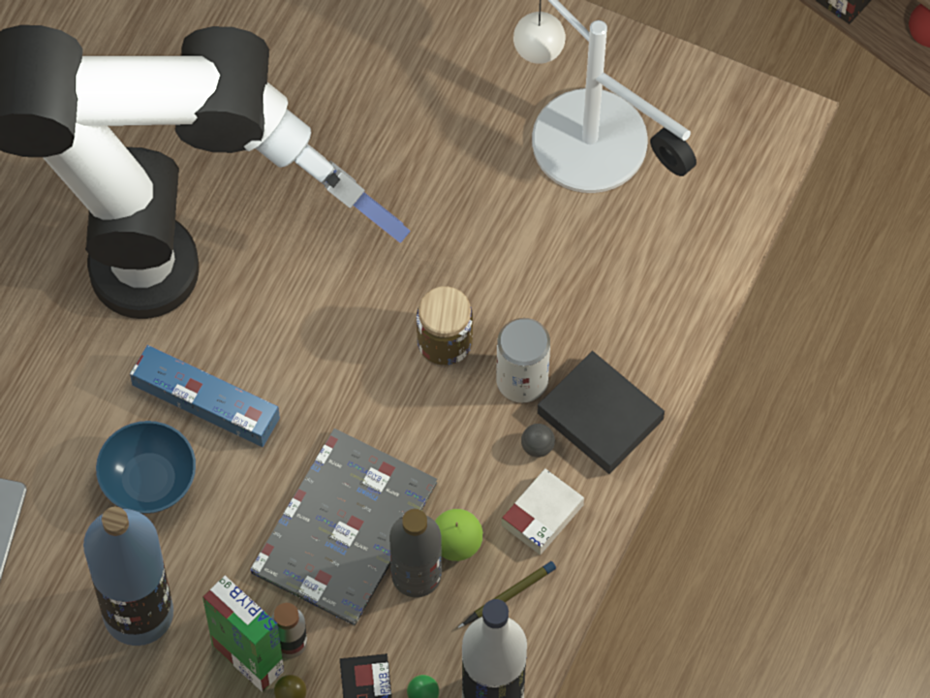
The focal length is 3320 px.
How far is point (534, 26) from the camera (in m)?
4.250
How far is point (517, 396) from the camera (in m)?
4.204
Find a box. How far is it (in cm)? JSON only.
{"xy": [204, 396], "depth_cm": 418.9}
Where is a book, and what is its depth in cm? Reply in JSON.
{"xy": [342, 526], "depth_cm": 414.2}
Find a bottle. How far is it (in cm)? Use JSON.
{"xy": [129, 576], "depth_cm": 387.8}
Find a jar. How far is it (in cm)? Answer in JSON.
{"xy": [445, 326], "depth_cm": 416.3}
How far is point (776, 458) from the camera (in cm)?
488.2
